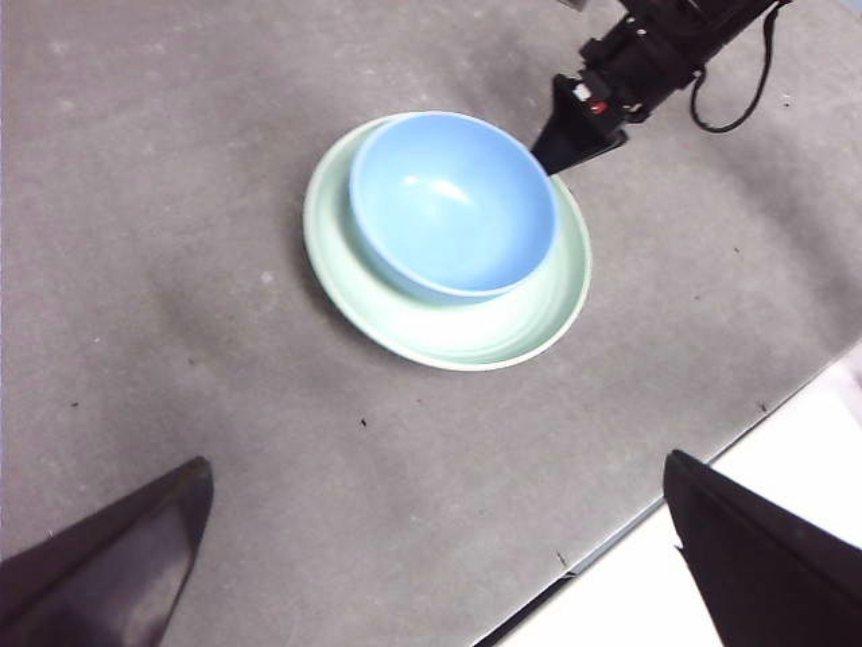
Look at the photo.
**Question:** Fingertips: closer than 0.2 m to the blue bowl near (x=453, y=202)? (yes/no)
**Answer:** no

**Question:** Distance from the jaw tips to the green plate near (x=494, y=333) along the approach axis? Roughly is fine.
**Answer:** 12 in

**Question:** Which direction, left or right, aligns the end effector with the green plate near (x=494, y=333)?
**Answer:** right

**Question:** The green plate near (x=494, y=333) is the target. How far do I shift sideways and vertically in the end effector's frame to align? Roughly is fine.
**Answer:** right: 2 in; down: 4 in

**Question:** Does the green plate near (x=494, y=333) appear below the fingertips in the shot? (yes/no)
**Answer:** no

